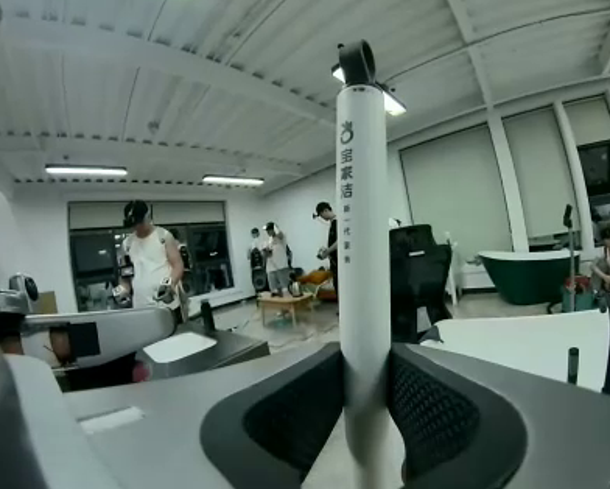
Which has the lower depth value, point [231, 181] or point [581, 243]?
Point [581, 243] is closest.

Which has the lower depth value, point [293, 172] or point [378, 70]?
Point [378, 70] is closest.

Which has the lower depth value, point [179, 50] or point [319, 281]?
Point [179, 50] is closest.

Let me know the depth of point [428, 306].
It's 1.28 m away.

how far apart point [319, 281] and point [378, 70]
It comes to 3.57 m.

